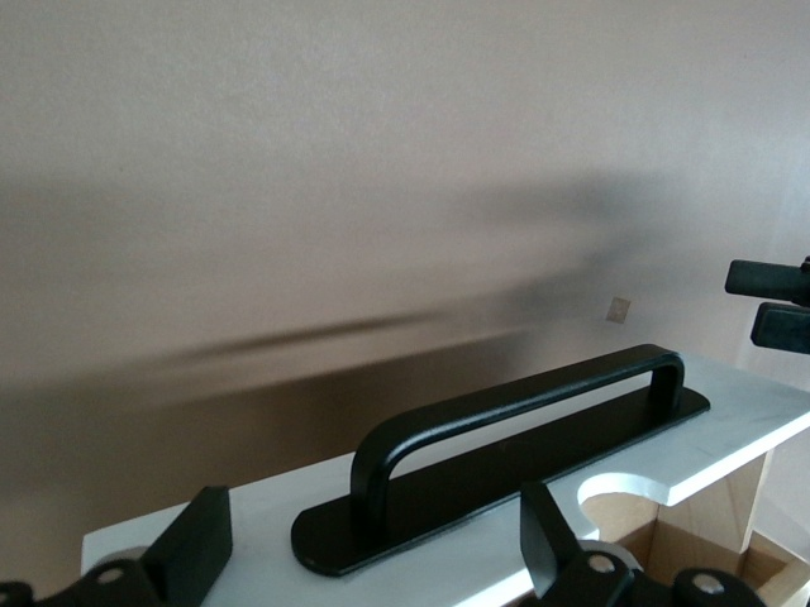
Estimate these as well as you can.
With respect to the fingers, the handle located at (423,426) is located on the right.
